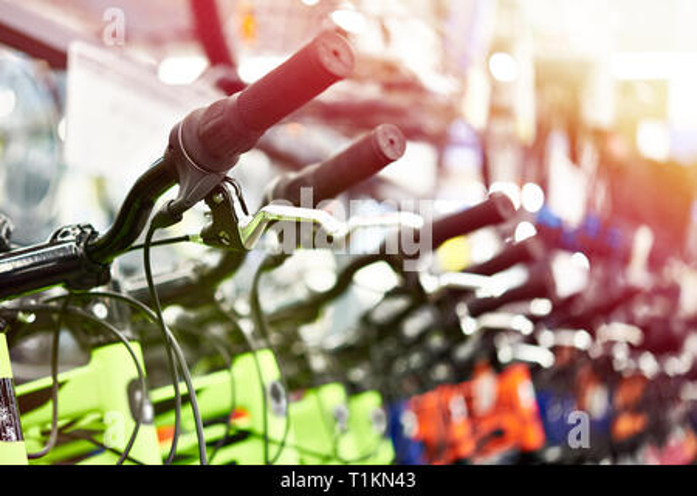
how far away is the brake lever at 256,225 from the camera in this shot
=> About 83.3 cm
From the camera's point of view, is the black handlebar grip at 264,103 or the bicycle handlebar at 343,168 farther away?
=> The bicycle handlebar
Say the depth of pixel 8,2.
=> About 131.7 cm
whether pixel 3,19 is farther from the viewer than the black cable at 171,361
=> Yes
